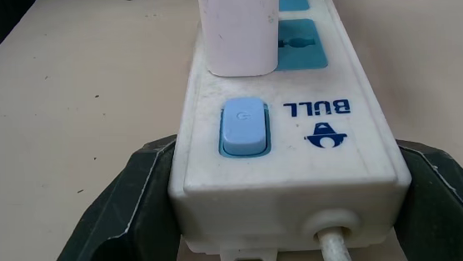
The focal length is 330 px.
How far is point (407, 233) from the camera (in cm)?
7.7
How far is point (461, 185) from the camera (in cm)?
6.6
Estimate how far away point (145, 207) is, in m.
0.064
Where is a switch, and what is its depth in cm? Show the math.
Location: (244, 133)
Opposite edges: (221, 126), (266, 126)
Size in pixels = 266 - 221 = 45 px
Real size ≈ 1.1 cm
Distance = focal length * real size / size in pixels = 330 * 1.1 / 45 = 8.1 cm
